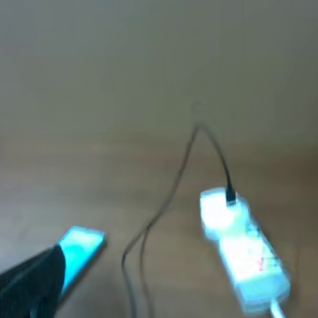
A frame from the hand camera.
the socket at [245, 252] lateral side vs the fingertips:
Right
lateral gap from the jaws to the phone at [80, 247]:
0.19 m to the left
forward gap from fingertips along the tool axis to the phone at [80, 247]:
0.26 m
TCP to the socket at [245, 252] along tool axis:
0.23 m
